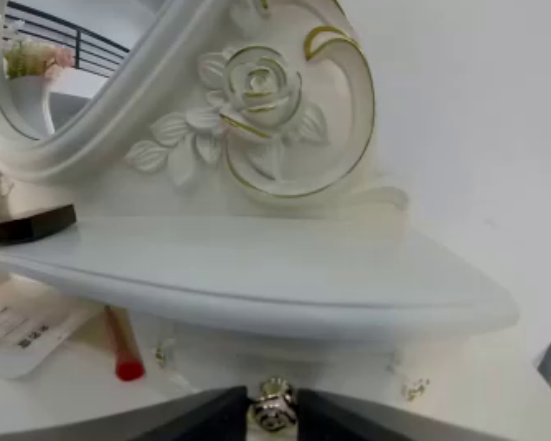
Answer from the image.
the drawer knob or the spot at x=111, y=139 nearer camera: the drawer knob
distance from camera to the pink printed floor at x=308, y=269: pink printed floor not found
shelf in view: true
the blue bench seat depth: no blue bench seat visible
